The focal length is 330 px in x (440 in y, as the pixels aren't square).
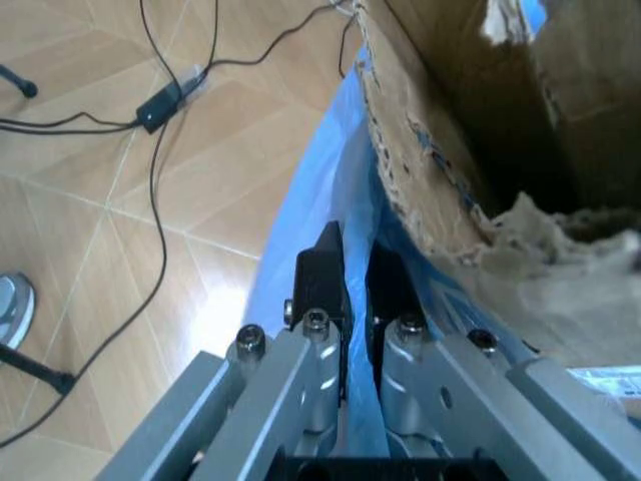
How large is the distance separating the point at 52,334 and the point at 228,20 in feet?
2.67

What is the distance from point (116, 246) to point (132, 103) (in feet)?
1.03

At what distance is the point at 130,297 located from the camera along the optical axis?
2.477ft

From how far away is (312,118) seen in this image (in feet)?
3.24

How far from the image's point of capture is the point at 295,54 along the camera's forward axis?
104.7 centimetres

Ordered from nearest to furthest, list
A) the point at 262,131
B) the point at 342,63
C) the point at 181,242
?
the point at 181,242, the point at 262,131, the point at 342,63

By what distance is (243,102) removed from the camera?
959 millimetres

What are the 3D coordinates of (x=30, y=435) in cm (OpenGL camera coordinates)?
(-58.4, -28.8, -65.0)

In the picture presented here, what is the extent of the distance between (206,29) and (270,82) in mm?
241

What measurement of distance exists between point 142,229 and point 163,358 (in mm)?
247

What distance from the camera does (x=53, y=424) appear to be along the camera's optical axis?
66.1 centimetres

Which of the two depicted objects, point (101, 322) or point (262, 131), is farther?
point (262, 131)

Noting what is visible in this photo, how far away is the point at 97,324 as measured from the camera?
2.385ft

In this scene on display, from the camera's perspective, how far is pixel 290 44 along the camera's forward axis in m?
1.05

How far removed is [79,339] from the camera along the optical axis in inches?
28.01

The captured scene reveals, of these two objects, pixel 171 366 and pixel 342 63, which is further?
pixel 342 63

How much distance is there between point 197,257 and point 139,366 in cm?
22.4

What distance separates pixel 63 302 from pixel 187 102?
0.49 m

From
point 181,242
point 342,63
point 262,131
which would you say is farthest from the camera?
point 342,63

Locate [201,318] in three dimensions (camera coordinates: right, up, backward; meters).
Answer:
(-0.282, -0.132, -0.774)

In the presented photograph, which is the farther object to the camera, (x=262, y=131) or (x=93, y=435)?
(x=262, y=131)

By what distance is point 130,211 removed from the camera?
0.81 m

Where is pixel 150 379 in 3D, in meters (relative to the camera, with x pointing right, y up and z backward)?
(-0.376, -0.225, -0.718)
